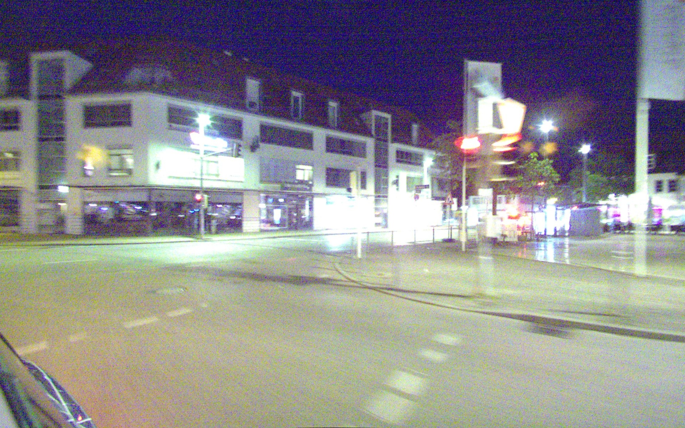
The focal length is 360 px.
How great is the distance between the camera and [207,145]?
2851cm

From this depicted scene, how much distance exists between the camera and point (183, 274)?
10.1 meters

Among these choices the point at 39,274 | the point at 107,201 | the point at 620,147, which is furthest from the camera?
the point at 620,147

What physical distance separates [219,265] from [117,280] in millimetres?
3424

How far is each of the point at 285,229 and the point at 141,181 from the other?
1262cm

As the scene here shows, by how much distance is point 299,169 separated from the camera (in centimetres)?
3977

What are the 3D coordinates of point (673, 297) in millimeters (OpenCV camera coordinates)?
(5768, 1421, 6109)

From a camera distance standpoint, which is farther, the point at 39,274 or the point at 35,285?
the point at 39,274

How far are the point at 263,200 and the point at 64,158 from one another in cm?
1724

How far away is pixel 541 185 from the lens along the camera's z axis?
21.9 metres

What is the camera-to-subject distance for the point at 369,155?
135 feet

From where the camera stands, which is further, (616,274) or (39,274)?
(39,274)

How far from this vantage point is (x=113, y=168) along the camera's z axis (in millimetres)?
26289

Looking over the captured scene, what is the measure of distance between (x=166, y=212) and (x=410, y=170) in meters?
29.4

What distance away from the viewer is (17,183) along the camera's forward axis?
89.2 ft

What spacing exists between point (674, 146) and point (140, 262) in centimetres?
5888

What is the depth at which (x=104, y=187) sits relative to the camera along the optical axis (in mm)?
24655

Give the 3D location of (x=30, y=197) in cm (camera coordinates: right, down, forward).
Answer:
(-2329, -117, 2705)

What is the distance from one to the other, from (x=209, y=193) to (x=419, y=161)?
96.2 feet

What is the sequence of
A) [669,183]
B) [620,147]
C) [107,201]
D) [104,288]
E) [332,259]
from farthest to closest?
[620,147], [669,183], [107,201], [332,259], [104,288]

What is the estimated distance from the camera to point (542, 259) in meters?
11.9

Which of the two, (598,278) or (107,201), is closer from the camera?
(598,278)

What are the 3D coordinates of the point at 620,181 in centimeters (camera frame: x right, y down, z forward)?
(2937, -318, 3685)
